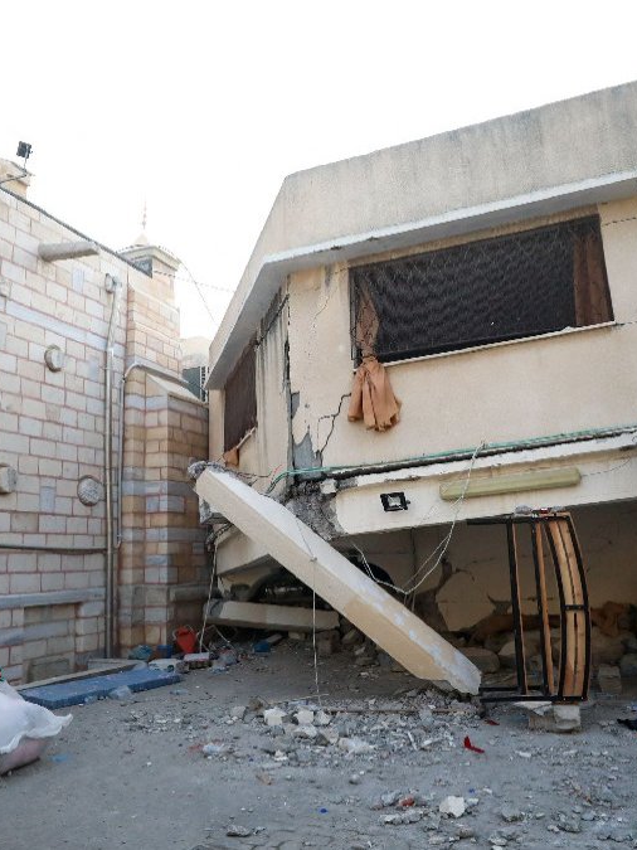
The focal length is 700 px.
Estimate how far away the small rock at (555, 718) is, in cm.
507.0
